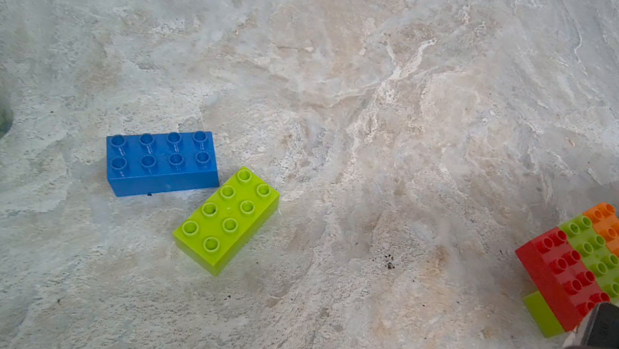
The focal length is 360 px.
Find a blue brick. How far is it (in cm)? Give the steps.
Location: (163, 163)
Endpoints: (158, 134), (164, 191)
Apparent size = sqrt((164 - 158)^2 + (191 - 134)^2) = 57 px
True size: about 3.6 cm
Distance from the camera = focal length * true size / apparent size = 360 * 3.6 / 57 = 22.7 cm
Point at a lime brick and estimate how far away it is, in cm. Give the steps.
Location: (223, 224)
Endpoints: (191, 257), (261, 179)
Apparent size = sqrt((261 - 191)^2 + (257 - 179)^2) = 105 px
True size: about 6.3 cm
Distance from the camera = focal length * true size / apparent size = 360 * 6.3 / 105 = 21.6 cm
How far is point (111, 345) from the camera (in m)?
0.192
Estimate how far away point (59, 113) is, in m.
0.242
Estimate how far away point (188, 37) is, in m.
0.299
